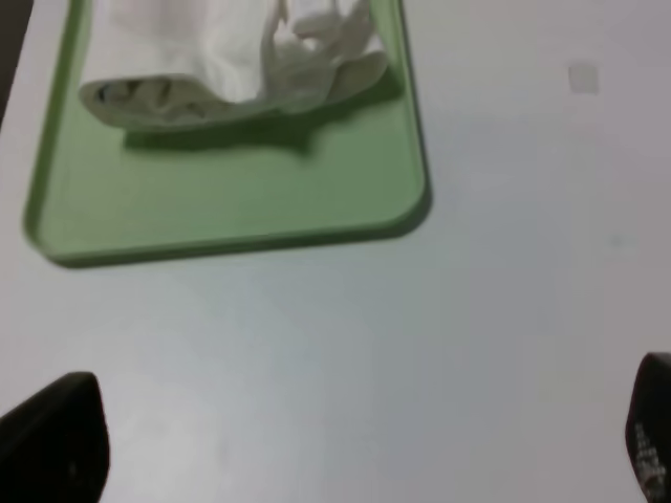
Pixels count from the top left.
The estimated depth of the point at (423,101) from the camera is forty-five centimetres.
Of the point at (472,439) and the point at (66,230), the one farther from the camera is the point at (66,230).
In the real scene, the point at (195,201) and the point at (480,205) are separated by nineteen centimetres, point to point.
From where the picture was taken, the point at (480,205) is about forty-one centimetres away.
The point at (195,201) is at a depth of forty-two centimetres.
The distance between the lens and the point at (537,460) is thirty-three centimetres.
